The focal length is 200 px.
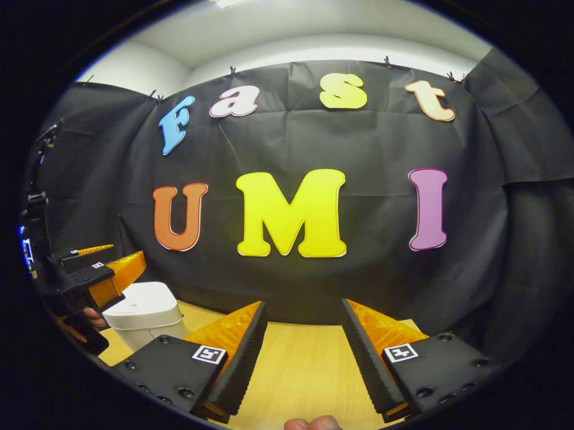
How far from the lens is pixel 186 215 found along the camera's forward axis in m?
0.663

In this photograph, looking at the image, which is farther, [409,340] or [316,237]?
[316,237]

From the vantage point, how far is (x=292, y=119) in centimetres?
61.6

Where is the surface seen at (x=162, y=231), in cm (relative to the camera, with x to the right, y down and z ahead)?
(-51.8, 7.0, 67.0)

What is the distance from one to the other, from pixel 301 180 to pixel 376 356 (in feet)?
1.848

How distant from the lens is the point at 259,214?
60.5 cm

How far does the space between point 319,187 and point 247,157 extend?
0.276 metres

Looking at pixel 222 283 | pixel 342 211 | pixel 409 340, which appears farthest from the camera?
pixel 222 283

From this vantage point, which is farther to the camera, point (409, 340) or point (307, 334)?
point (307, 334)

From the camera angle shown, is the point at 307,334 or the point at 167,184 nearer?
the point at 307,334

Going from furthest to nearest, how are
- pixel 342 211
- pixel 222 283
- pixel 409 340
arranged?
pixel 222 283
pixel 342 211
pixel 409 340

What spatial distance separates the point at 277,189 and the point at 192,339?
0.549 meters

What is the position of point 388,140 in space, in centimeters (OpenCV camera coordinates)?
(34.0, -29.6, 54.2)

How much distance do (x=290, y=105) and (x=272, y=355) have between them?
0.985 m

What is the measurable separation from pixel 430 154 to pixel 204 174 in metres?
0.828

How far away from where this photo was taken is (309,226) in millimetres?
571

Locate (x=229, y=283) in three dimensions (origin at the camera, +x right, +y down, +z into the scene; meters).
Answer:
(-0.214, 0.282, 0.640)

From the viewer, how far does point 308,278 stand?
1.891 feet

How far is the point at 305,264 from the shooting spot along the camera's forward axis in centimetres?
57.6

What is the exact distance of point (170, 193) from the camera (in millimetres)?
671

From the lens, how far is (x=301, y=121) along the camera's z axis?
0.608 meters

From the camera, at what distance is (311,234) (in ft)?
1.867

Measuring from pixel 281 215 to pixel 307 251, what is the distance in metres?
0.150
